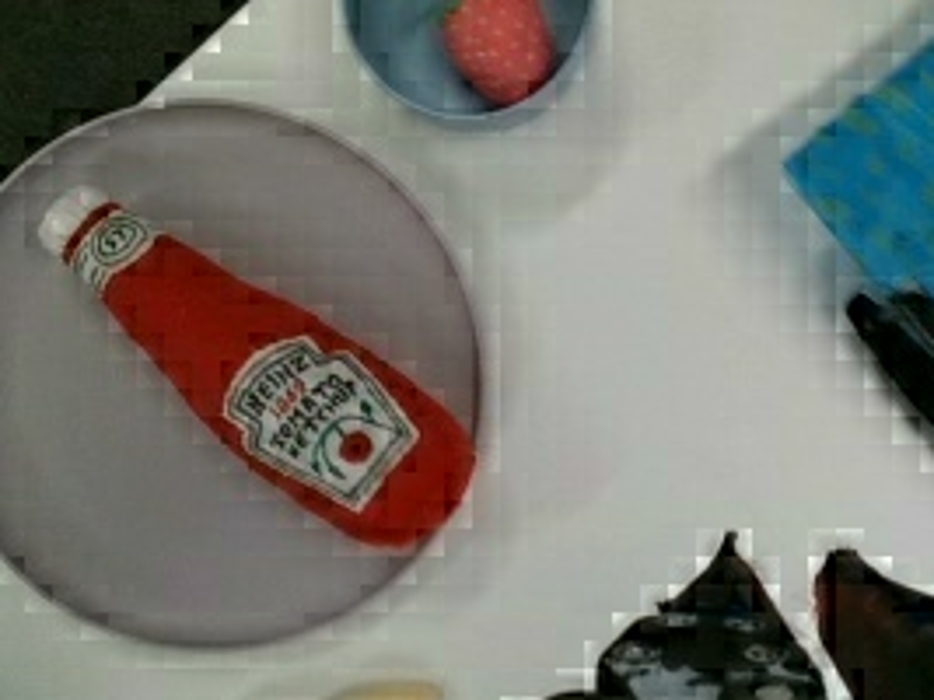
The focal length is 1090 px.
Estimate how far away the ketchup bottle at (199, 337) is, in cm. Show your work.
True span ~ 22.4 cm
Endpoints: (39, 230), (453, 506)
Span in the image = sqrt((453 - 39)**2 + (506 - 230)**2) = 498 px
Distance = focal length * true span / span in the image = 1090 * 22.4 / 498 = 49.0 cm
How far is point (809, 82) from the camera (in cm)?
50.9
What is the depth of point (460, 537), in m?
0.51
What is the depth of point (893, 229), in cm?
49.8
